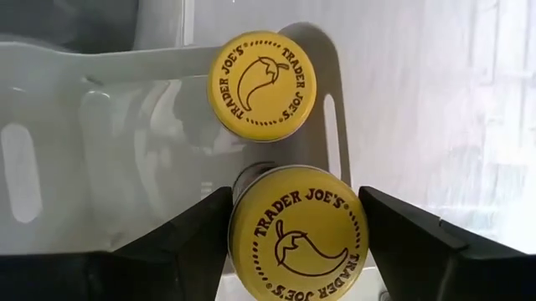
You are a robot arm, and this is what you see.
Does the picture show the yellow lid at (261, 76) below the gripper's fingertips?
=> No.
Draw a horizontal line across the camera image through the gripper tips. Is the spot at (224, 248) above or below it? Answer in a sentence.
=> The spot at (224, 248) appears below the gripper tips in the camera image.
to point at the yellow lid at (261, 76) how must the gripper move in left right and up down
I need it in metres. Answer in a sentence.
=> Jog 0.015 m to the left and 0.044 m up.
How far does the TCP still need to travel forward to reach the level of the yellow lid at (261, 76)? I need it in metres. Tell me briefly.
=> Around 0.029 m to go.
